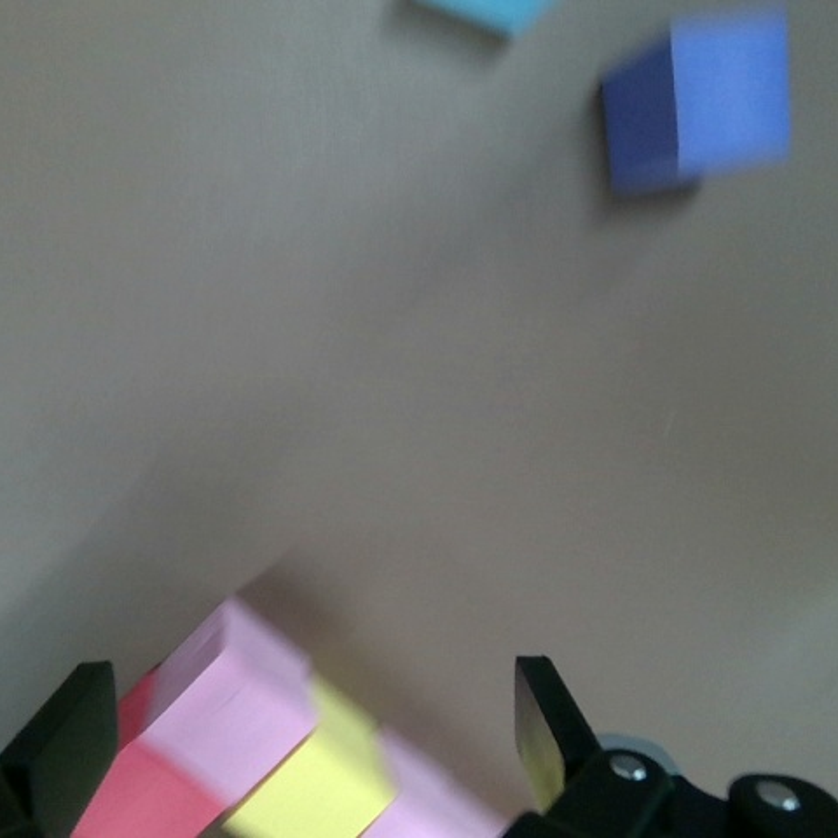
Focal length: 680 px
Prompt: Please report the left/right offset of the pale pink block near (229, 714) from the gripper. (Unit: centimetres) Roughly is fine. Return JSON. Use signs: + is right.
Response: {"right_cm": -5}

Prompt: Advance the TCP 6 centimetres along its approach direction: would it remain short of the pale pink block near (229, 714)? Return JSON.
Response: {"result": true}

